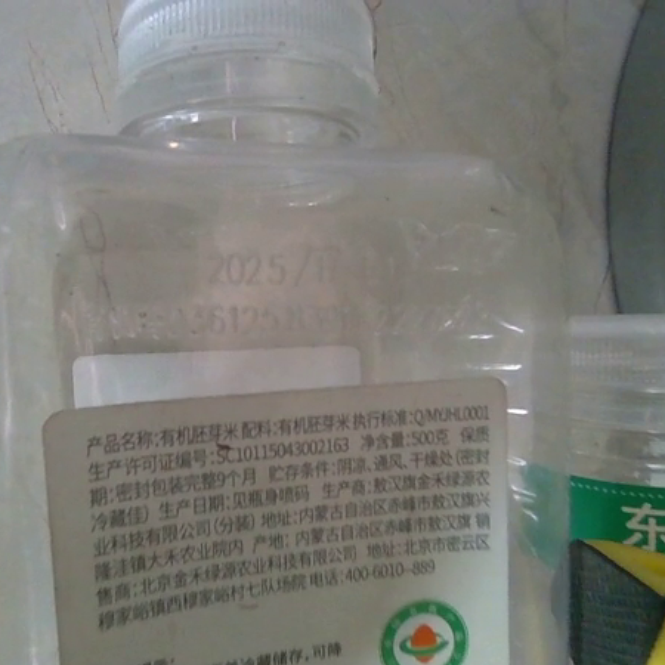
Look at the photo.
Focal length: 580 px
> hmm, the bottle at <656, 377>... left of my hand or right?
Right.
> how much further forward from the gripper tips to the bottle at <656, 377>
1.7 centimetres.
